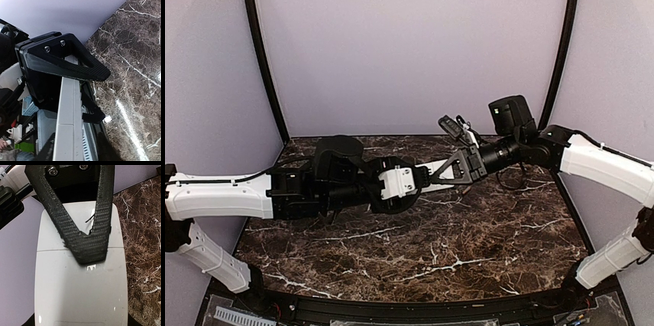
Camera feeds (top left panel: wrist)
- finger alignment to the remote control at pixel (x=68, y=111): left 0.6 centimeters; up 3.3 centimeters
